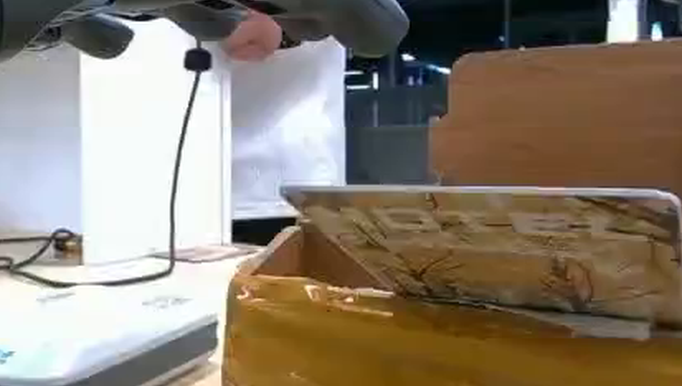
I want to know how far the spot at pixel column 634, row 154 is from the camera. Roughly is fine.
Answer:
272 mm
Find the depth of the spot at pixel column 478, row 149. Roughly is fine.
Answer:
295 mm
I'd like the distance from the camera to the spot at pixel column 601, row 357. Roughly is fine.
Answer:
131 mm
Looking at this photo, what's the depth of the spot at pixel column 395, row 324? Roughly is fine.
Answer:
147 mm
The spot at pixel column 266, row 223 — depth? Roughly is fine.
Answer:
889 mm
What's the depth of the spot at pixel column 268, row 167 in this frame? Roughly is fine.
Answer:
899 mm
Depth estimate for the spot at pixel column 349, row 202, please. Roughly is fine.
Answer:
113 mm
